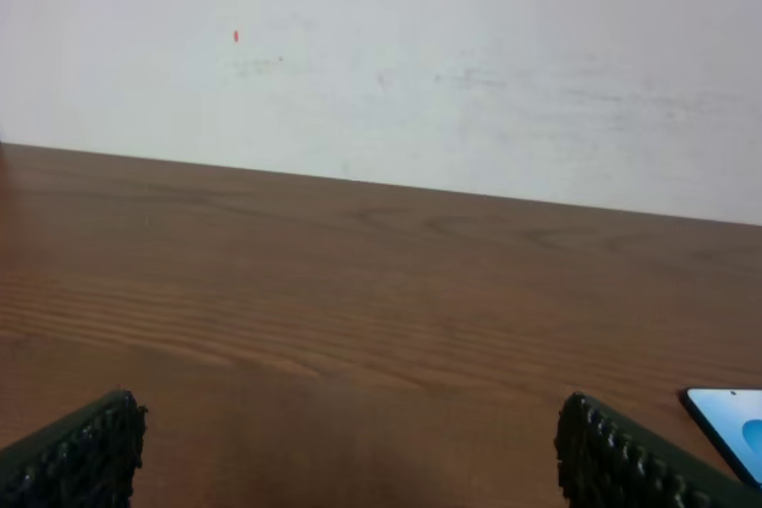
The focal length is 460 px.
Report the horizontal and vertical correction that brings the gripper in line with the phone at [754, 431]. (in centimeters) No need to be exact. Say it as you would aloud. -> right: twenty-seven centimetres, down: seventeen centimetres
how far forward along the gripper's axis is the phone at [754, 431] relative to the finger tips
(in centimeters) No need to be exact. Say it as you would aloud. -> fifteen centimetres
